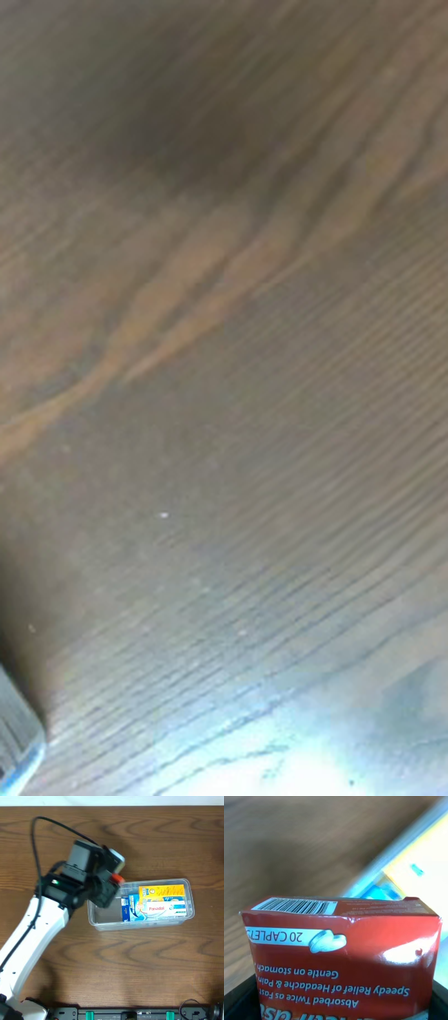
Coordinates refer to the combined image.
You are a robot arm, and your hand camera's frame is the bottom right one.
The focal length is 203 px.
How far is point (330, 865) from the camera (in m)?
0.301
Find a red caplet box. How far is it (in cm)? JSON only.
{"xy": [344, 951], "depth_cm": 6.6}
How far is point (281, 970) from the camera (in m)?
0.069
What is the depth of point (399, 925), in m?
0.064
